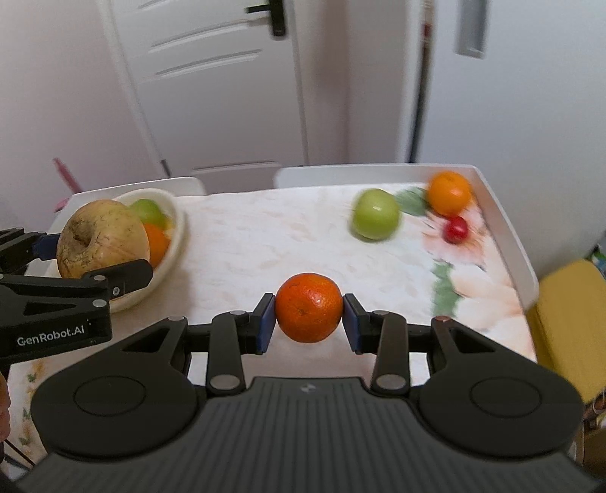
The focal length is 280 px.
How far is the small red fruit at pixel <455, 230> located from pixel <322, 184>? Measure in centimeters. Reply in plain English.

Between the small red fruit at pixel <455, 230> and pixel <322, 184>, the distance is 17.3cm.

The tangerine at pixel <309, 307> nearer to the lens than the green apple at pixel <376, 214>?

Yep.

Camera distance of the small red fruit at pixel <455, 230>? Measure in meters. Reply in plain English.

The small red fruit at pixel <455, 230> is at a depth of 0.280m.

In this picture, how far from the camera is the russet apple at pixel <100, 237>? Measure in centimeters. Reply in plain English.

From the lens, the russet apple at pixel <100, 237> is about 13.5cm away.

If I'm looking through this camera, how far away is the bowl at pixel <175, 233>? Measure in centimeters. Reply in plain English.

Seen from the camera, the bowl at pixel <175, 233> lies at a depth of 28.7cm.

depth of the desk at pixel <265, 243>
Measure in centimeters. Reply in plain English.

The desk at pixel <265, 243> sits 31.3cm from the camera.

